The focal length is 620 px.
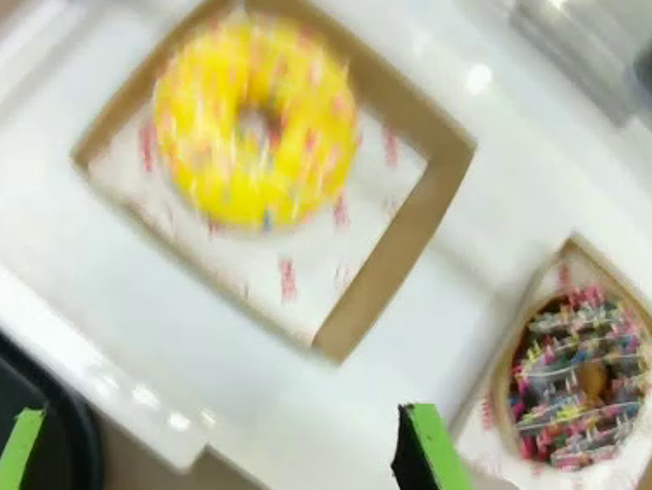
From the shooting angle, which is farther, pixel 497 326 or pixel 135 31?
pixel 497 326

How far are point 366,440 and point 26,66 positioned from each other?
0.233 m

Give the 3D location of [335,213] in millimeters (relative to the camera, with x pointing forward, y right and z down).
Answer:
(297, 5, -15)

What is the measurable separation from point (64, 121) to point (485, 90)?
0.745 feet

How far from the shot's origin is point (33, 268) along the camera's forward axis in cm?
25.0

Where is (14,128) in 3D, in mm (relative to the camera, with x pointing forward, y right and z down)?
(255, -140, -52)

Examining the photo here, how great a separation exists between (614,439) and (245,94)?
0.250 metres

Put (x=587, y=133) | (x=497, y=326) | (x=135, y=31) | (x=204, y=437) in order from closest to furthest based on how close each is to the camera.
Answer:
(x=204, y=437) < (x=135, y=31) < (x=497, y=326) < (x=587, y=133)

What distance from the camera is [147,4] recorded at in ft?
0.937

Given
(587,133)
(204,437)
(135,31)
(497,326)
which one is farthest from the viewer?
(587,133)

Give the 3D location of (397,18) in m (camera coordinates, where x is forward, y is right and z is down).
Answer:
(0.333, 0.042, -0.126)

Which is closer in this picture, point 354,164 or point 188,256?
point 188,256

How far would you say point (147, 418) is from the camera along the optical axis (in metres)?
0.242

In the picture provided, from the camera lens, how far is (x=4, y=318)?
22.9cm

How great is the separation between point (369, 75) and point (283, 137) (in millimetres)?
58

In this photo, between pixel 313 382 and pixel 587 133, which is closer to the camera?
pixel 313 382

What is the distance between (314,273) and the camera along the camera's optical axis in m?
0.288

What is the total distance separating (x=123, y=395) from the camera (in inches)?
9.47

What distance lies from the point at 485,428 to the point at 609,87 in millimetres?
212

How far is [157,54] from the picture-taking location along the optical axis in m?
0.256

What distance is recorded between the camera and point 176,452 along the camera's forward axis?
241mm

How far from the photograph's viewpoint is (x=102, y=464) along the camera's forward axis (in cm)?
24.6

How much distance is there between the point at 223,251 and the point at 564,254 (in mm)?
173
